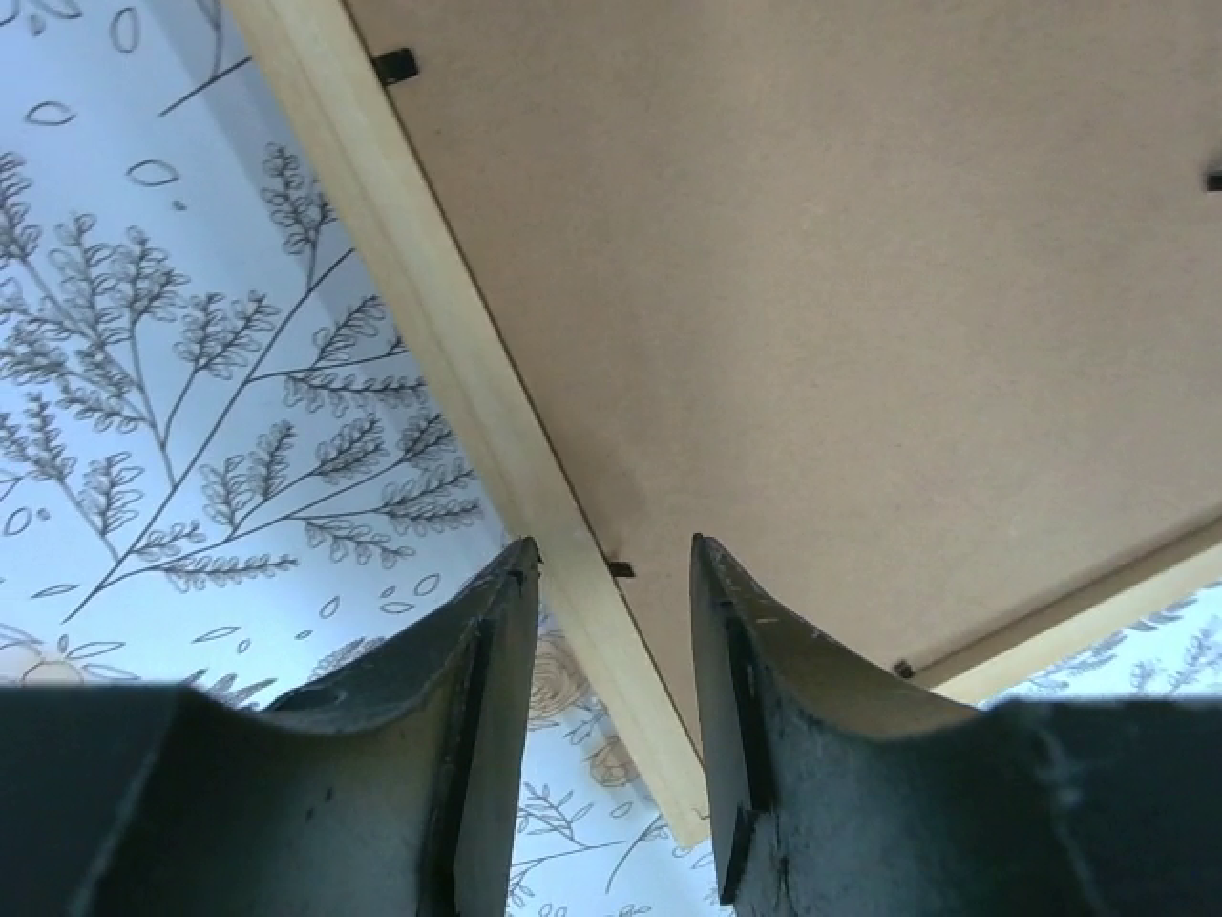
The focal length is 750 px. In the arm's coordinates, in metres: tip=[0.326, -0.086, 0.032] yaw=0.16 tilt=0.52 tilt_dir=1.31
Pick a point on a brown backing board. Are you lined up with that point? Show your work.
Brown backing board: pixel (850, 281)
Where the gripper would land: (601, 535)
Gap right in the image ≈ 0.055 m
Gap up in the image ≈ 0.050 m
Image right, in the arm's axes = (cos(yaw), sin(yaw)) = (cos(0.16), sin(0.16)) = (0.987, 0.159)
Image up, in the arm's axes = (-sin(yaw), cos(yaw)) = (-0.159, 0.987)
Move = gap right × image right + gap up × image up = 0.055 × (0.987, 0.159) + 0.050 × (-0.159, 0.987) = (0.046, 0.058) m
Target = tip + move = (0.326, -0.086) + (0.046, 0.058) = (0.372, -0.028) m
Distance to move = √(0.046² + 0.058²) = 0.074 m
Lined up (within 0.02 m)? 0.074 ≥ 0.02, so no
